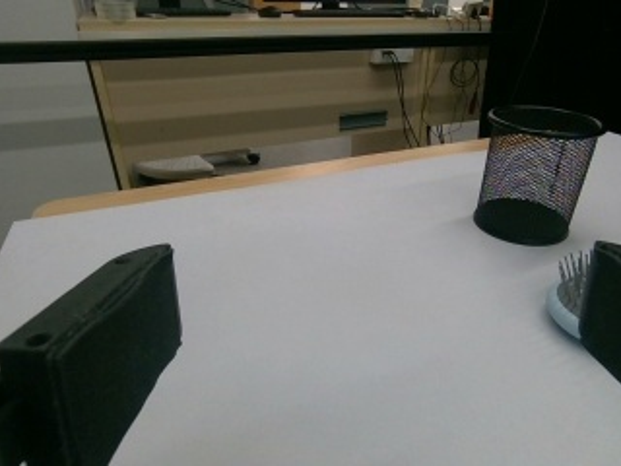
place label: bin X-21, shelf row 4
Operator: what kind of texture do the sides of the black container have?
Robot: Open wire mesh
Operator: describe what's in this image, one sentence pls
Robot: A gripper's two dark fingers are over a white-covered table with a black mesh cup and a partly hidden light blue brush on the right, and a desk with cables in the background.
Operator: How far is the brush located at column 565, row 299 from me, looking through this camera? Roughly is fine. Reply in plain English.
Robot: The brush located at column 565, row 299 sits about 0.3 m away.
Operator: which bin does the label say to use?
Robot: The label says bin X-21.
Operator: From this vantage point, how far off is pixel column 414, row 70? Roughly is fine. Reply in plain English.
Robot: The depth is 1.6 m.
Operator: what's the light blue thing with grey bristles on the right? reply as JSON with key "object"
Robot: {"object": "brush"}
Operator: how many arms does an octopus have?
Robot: An octopus has eight arms.
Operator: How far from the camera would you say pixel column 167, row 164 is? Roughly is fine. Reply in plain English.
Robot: I'd estimate 2.0 m.
